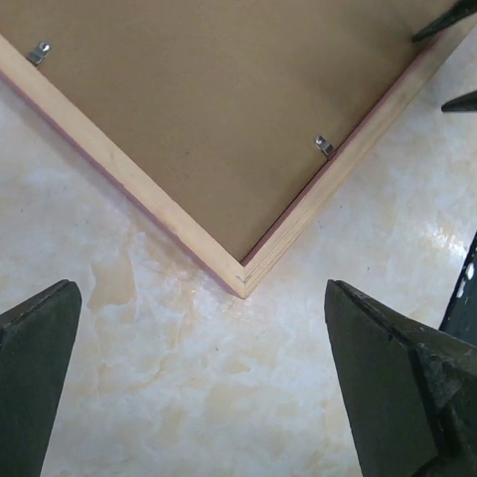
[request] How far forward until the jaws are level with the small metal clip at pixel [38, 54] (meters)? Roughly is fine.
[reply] 0.17 m
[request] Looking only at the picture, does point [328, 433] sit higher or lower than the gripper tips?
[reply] lower
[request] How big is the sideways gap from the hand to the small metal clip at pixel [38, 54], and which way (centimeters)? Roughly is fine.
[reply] left: 10 cm
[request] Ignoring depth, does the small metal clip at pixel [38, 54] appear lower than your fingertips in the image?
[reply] no
